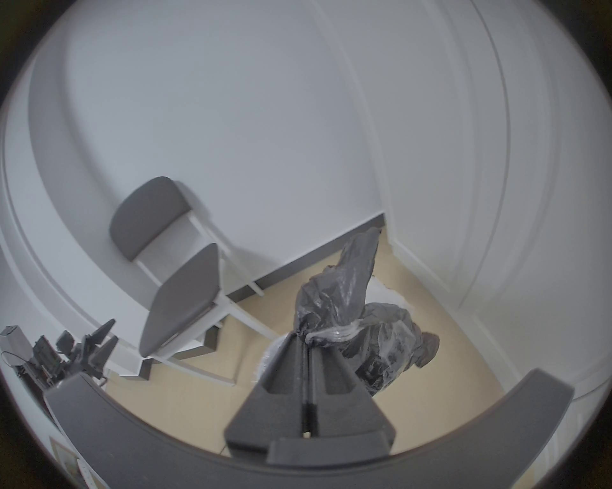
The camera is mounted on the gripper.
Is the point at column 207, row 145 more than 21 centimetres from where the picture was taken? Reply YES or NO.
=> YES.
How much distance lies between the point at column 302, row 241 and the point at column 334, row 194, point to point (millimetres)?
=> 277 millimetres.
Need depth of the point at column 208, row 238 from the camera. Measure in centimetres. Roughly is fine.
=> 65 centimetres.
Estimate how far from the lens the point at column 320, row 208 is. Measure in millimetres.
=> 766 millimetres.
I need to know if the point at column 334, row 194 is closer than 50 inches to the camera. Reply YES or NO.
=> YES.
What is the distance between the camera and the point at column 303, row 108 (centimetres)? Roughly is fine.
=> 51 centimetres.
